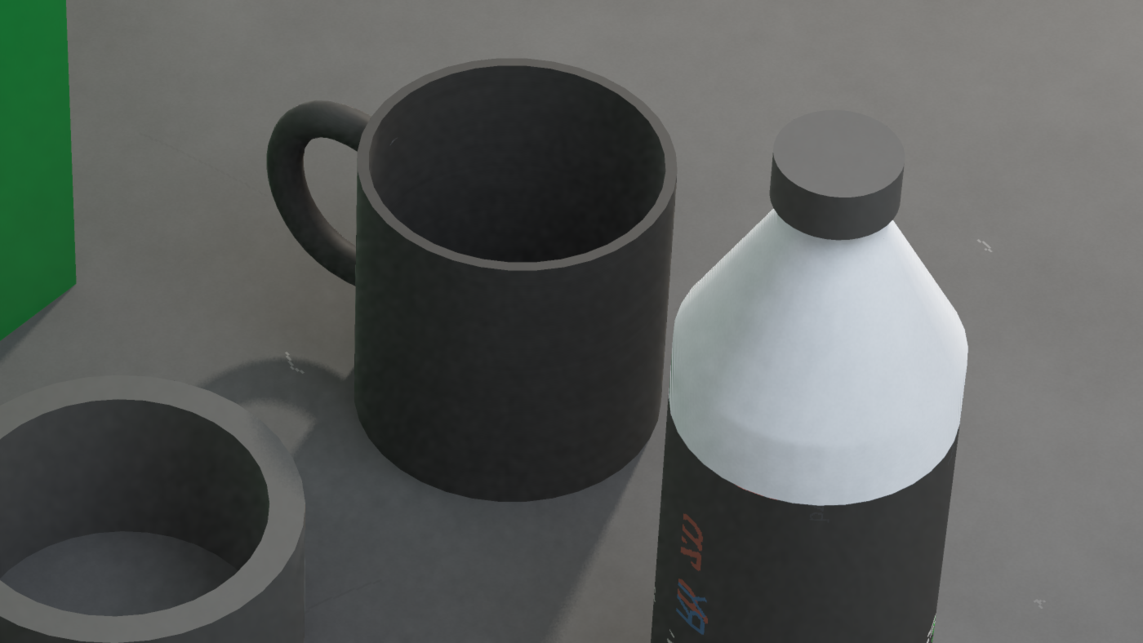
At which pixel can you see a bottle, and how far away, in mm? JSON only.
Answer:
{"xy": [811, 414], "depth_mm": 1193}

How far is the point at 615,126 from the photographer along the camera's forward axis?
1.371 meters

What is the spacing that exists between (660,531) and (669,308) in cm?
17.6

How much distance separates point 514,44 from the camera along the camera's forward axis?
1.504 m

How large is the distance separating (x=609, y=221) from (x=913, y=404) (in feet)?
0.694

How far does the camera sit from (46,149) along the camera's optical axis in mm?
1380

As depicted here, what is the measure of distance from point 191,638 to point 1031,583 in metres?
0.230

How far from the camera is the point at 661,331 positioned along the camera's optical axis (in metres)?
1.367

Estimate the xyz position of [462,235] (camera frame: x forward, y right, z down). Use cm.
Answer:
(140.8, -3.0, -2.3)

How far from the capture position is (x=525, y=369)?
1.335 m

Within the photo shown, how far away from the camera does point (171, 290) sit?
1.423 meters

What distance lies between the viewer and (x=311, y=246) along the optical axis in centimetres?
140.1

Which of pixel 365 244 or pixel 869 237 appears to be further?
pixel 365 244

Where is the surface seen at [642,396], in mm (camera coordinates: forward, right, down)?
(1370, 19, 20)

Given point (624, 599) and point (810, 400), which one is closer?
point (810, 400)

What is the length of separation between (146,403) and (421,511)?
0.281 feet

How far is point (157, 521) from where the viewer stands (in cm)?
135.2

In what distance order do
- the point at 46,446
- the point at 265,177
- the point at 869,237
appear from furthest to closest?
the point at 265,177 > the point at 46,446 > the point at 869,237
